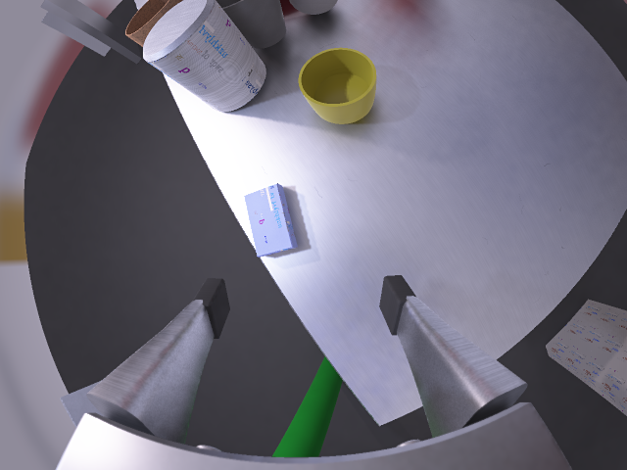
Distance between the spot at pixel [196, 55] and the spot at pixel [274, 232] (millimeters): 155
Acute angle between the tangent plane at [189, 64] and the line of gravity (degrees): 0
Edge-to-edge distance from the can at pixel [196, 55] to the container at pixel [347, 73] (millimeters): 53
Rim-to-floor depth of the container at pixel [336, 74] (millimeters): 32
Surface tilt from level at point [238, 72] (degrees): 90
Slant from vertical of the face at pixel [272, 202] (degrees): 90
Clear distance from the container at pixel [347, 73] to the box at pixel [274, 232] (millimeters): 68
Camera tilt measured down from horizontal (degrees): 76
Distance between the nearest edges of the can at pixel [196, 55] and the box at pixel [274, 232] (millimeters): 96
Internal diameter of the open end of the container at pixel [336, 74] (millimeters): 57
